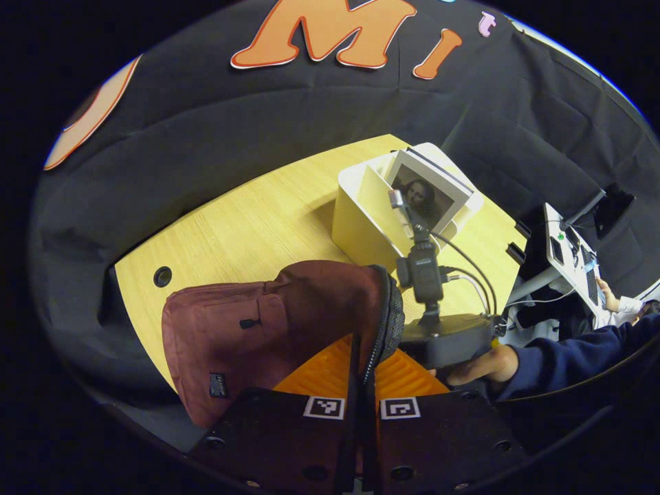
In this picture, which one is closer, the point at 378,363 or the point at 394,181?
the point at 378,363

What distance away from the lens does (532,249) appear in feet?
3.187

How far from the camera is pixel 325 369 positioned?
0.098 metres

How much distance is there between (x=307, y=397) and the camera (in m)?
0.069

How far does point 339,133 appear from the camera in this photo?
2.082 feet

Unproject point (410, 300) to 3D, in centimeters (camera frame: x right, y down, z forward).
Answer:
(17.7, 13.4, 45.3)

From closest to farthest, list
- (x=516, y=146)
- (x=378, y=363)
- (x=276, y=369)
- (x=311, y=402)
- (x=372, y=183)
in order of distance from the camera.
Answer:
(x=311, y=402), (x=378, y=363), (x=276, y=369), (x=372, y=183), (x=516, y=146)

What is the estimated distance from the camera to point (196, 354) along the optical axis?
0.279 metres

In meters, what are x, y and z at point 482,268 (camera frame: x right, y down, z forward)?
(0.442, 0.068, 0.524)

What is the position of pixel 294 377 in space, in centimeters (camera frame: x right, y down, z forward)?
(-2.0, 7.2, 9.0)

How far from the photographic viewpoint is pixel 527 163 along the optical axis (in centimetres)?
70.0

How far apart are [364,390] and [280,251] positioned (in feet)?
1.441

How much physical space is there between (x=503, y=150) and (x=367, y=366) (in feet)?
4.228

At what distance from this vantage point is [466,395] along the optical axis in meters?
0.057

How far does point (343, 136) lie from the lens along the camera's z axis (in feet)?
2.186

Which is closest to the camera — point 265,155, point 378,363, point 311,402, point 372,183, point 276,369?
point 311,402

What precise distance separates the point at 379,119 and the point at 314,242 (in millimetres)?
569

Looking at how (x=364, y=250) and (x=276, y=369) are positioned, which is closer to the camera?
(x=276, y=369)

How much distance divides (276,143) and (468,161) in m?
1.102

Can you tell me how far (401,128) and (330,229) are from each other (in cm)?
68.0

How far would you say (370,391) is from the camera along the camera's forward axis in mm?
79

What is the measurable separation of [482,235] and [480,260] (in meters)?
0.117

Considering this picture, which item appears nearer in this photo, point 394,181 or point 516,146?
point 394,181
